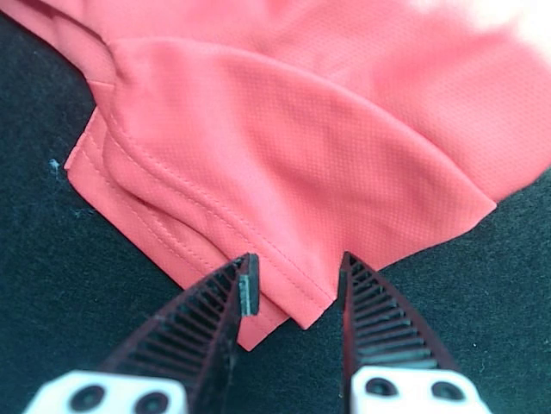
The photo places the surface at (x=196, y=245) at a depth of 16.0 cm.
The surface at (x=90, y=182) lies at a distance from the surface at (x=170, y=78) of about 5.7 cm.
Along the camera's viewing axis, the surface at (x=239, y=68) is 13.9 cm out.
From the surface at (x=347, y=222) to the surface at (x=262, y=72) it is 6.5 cm.
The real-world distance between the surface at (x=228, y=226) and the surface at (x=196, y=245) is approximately 1.9 cm.
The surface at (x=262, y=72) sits 13.8 cm from the camera.
